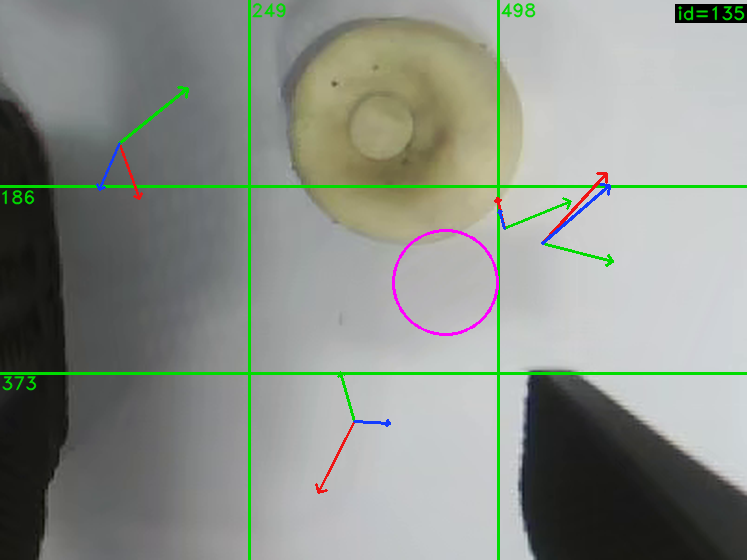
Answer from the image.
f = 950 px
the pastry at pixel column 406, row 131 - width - 0.061 m
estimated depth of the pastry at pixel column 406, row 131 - 0.253 m
